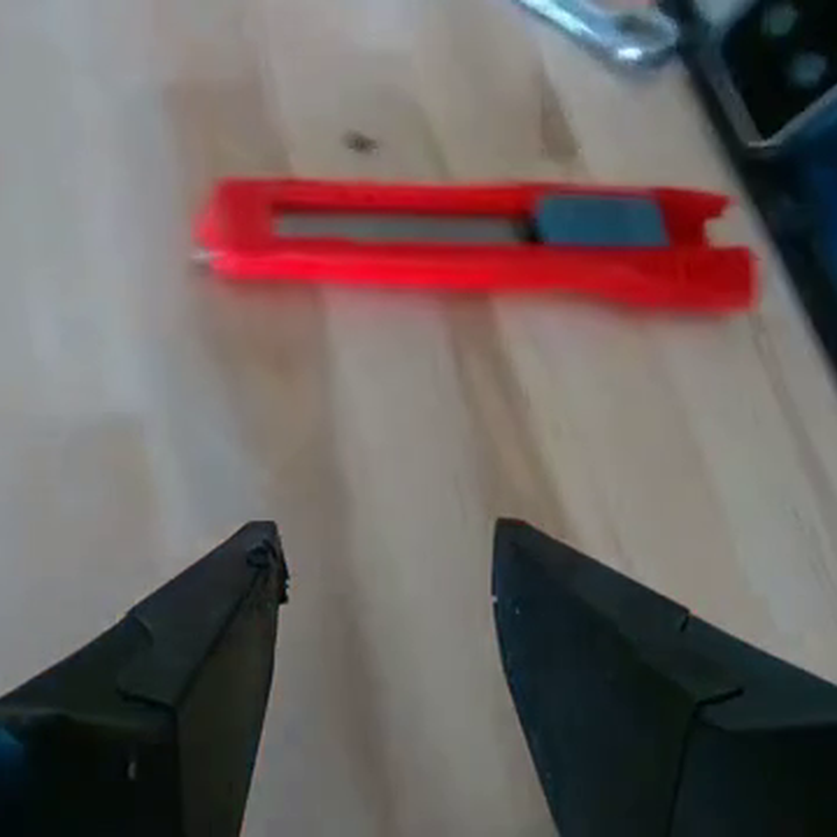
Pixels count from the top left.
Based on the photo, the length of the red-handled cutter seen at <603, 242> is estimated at 5.6 in.
